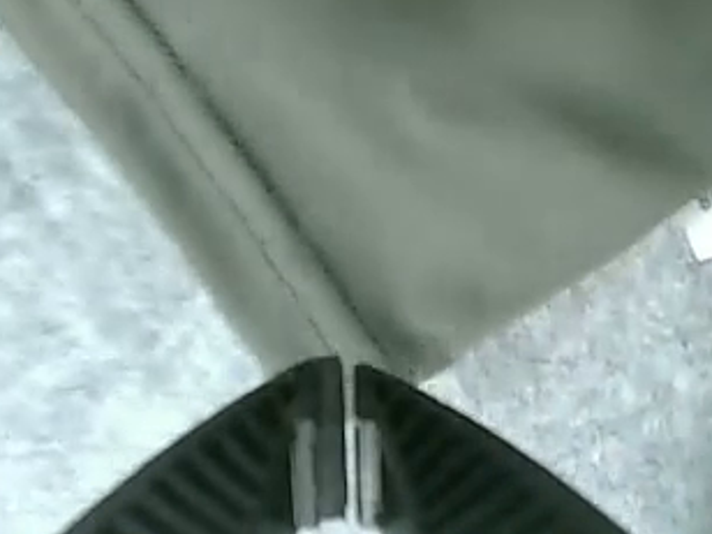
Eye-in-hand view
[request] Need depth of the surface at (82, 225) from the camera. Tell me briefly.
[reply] The depth of the surface at (82, 225) is 0.193 m.
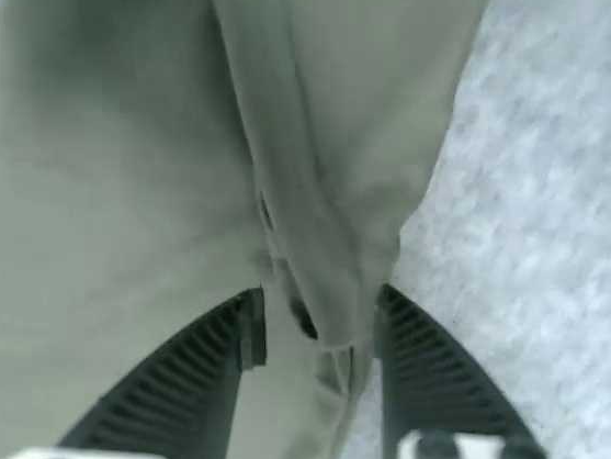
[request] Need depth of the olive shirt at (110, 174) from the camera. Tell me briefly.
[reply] The depth of the olive shirt at (110, 174) is 0.162 m.
